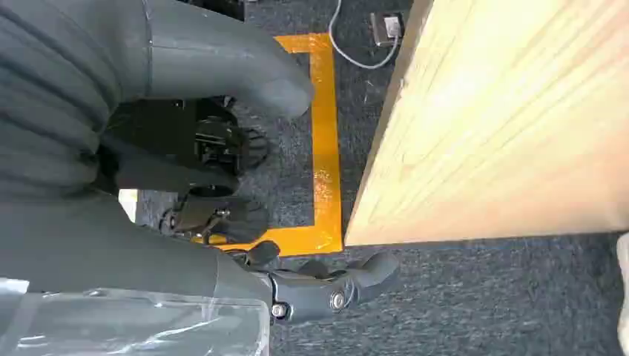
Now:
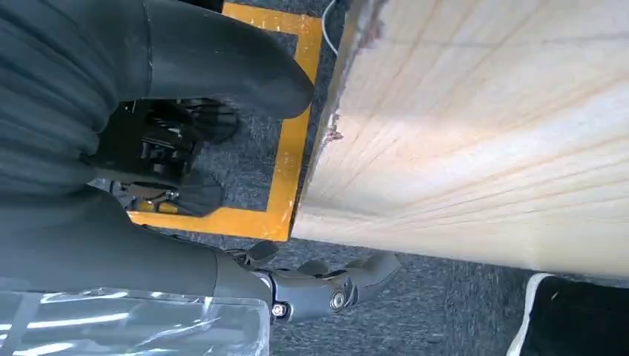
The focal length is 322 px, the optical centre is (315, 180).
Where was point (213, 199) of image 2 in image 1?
[260, 222]
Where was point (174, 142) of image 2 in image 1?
[226, 137]
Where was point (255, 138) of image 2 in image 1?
[289, 155]
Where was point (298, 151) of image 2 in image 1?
[333, 163]
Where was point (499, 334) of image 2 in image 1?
[601, 310]
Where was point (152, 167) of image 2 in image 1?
[207, 166]
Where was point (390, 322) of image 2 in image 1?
[472, 318]
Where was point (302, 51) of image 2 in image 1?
[315, 66]
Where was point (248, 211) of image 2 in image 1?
[297, 227]
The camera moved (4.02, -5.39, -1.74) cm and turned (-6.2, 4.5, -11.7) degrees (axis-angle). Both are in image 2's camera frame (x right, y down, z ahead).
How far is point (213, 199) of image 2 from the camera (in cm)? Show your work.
Match in image 1: (260, 222)
Lens distortion: small
With the camera's turn undone = (260, 222) rotated by (6.2, -4.5, 11.7) degrees = (230, 173)
Disparity in y = 173 - 199 = -26 px
Pixels from centre = 173 - 180 = -7 px
Depth = (focal length * move down - pixels from centre * move ahead) / disparity = (322 * (-5.39) - (-7) * (-1.74)) / (-26) = (-1735.58 - 12.18) / (-26) = -1747.76 / (-26) = 67.2 cm
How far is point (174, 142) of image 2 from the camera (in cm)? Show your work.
Match in image 1: (226, 137)
Lens distortion: small
With the camera's turn undone = (226, 137) rotated by (6.2, -4.5, 11.7) degrees = (211, 79)
Disparity in y = 79 - 142 = -63 px
Pixels from centre = 79 - 180 = -101 px
Depth = (focal length * move down - pixels from centre * move ahead) / disparity = (322 * (-5.39) - (-101) * (-1.74)) / (-63) = (-1735.58 - 175.74) / (-63) = -1911.32 / (-63) = 30.3 cm
